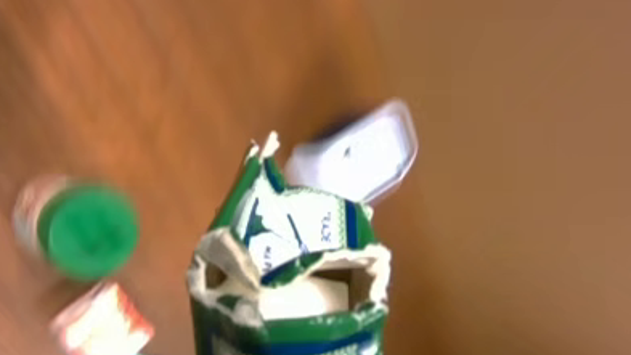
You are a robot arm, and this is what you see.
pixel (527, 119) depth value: 0.602 m
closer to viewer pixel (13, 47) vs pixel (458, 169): pixel (13, 47)
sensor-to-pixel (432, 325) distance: 0.886 m
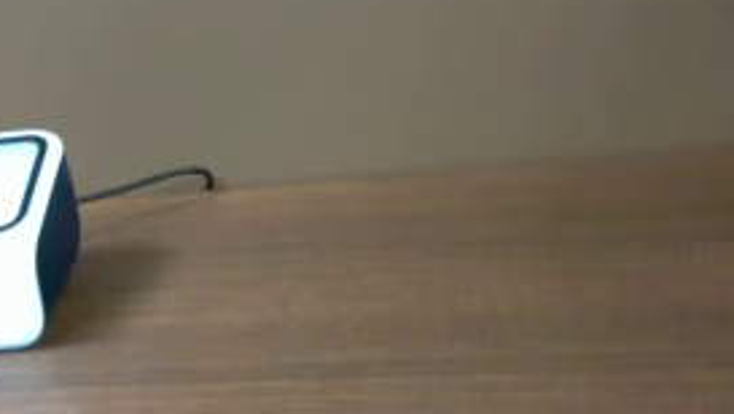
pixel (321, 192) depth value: 0.628 m
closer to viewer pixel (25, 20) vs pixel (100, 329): pixel (100, 329)
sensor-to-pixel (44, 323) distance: 0.467 m
